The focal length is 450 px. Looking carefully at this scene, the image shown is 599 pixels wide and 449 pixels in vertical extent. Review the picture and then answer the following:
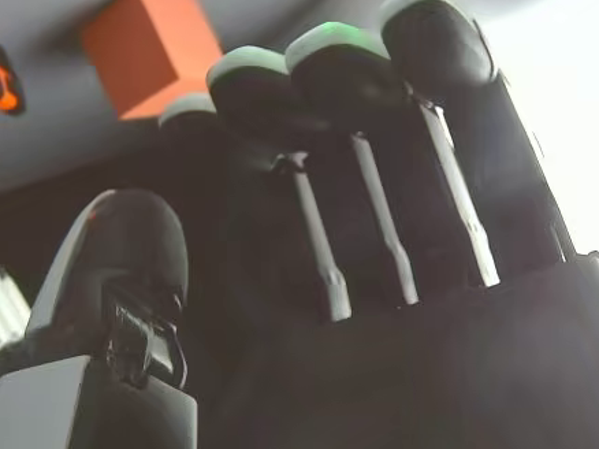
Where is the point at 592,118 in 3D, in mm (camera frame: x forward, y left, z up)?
(331, -227, 83)

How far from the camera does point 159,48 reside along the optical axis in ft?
0.903

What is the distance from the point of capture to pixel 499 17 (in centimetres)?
33.3

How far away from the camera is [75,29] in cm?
30.5

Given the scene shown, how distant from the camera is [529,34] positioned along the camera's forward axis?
12.76 inches

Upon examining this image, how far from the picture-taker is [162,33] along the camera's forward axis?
0.904ft

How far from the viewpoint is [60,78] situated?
0.366 m

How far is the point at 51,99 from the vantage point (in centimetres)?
39.8

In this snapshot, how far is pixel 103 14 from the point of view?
0.951ft

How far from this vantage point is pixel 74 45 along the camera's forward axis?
12.79 inches

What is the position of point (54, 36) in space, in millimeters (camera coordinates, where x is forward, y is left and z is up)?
(303, 154, 118)
